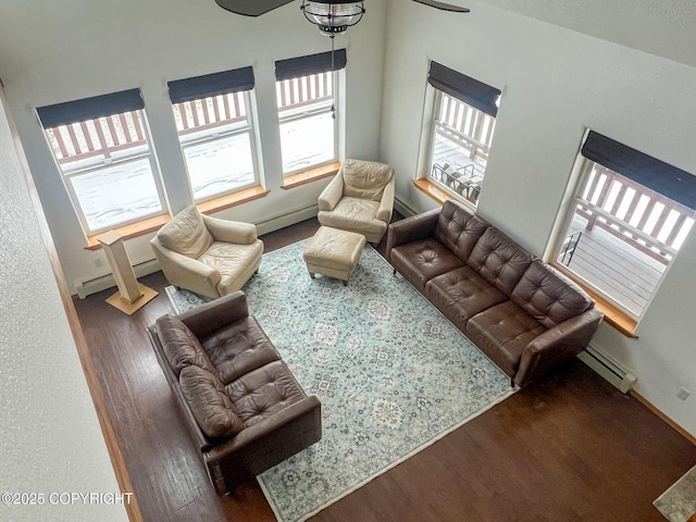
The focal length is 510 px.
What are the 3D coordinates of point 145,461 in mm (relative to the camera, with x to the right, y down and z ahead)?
(-1623, 1606, 4047)

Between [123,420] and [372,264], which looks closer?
[123,420]

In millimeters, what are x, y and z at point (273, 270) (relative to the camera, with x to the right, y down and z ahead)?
(-859, 107, 5828)

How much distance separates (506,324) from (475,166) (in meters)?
1.96

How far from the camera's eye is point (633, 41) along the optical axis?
247 cm

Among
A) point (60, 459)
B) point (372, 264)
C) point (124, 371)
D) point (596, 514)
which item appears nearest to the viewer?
point (60, 459)

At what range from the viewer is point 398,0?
5453 millimetres

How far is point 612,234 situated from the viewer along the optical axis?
4.56 metres

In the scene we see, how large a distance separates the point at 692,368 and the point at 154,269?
17.4 feet

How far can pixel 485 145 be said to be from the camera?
538cm

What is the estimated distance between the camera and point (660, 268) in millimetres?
4434

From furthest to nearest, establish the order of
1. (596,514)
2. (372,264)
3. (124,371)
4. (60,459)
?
(372,264), (124,371), (596,514), (60,459)

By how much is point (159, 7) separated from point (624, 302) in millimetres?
4946

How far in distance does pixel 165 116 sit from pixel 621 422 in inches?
200

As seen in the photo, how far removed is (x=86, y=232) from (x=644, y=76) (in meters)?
5.25

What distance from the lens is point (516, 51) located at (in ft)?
14.6

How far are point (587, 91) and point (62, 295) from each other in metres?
3.91

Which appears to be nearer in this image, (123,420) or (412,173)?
(123,420)

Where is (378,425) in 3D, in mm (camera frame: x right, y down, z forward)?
(264, 1403, 4305)

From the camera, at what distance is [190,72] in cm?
493

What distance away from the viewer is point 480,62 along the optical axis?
4.84 meters

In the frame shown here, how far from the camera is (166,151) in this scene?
17.1 ft

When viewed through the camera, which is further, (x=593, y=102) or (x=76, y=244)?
(x=76, y=244)
